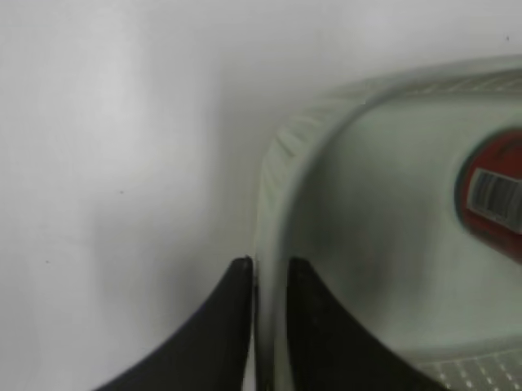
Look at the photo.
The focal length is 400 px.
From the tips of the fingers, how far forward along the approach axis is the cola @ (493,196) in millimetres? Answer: Roughly 44 millimeters ahead of the tips.
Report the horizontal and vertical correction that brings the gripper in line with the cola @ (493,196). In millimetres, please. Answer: 87 millimeters to the right and 13 millimeters up, roughly.
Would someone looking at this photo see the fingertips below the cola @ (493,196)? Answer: Yes.
